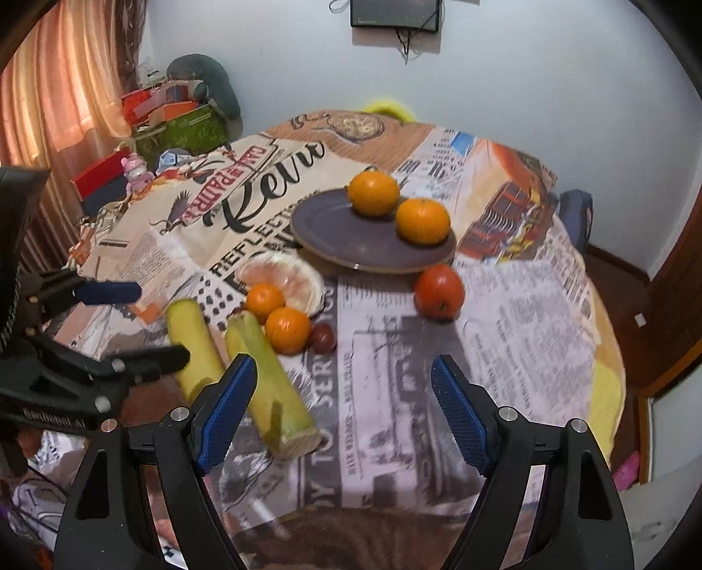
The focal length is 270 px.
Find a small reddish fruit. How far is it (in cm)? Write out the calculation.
Position in the image: (439, 293)
Endpoints: (439, 264), (439, 319)
Size in pixels = 319 − 264 = 55 px
Real size ≈ 4.9 cm
Depth = focal length × real size ÷ size in pixels = 270 × 4.9 ÷ 55 = 24.1 cm
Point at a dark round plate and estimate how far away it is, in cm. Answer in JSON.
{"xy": [325, 224], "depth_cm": 31.9}
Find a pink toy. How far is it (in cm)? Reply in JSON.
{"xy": [137, 175], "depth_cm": 69.3}
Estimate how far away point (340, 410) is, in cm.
18.2
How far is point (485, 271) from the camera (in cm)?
27.4
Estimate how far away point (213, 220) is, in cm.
33.3
